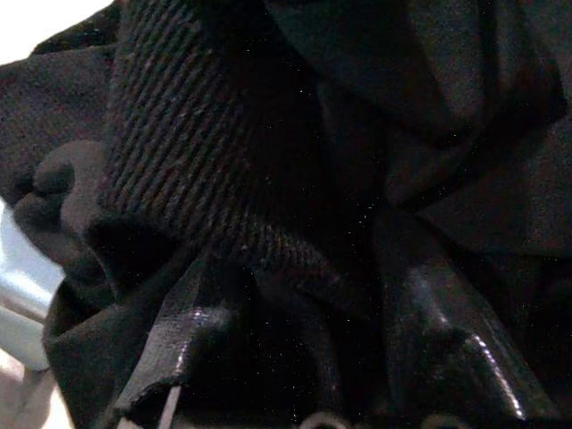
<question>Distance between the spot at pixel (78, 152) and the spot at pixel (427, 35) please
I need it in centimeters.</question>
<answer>7.5 cm</answer>
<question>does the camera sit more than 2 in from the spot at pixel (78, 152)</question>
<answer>Yes</answer>
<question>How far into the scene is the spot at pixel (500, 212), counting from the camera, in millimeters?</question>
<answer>87 mm</answer>
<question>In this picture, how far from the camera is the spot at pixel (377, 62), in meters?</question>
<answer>0.065 m</answer>
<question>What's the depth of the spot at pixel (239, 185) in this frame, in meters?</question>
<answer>0.058 m</answer>
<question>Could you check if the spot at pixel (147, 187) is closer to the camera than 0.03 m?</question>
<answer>No</answer>
